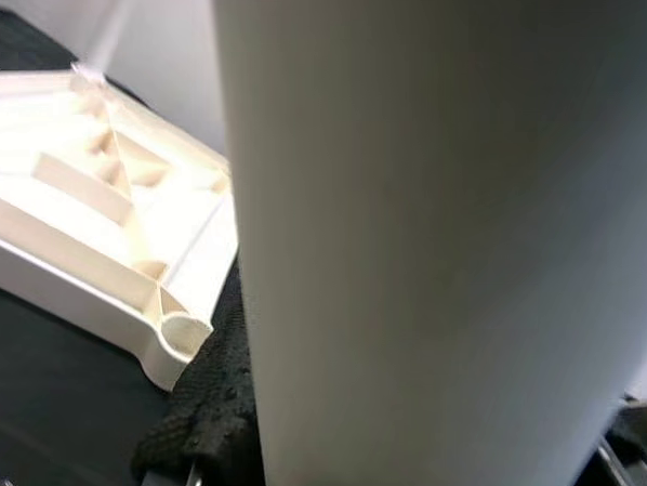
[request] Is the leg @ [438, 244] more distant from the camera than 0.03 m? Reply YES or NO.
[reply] YES
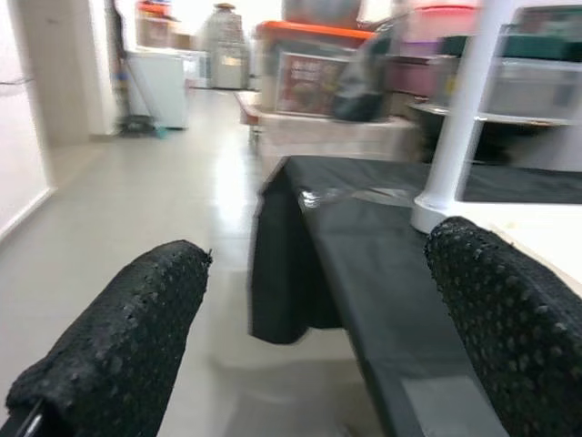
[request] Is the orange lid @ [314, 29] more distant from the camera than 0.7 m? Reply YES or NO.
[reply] YES
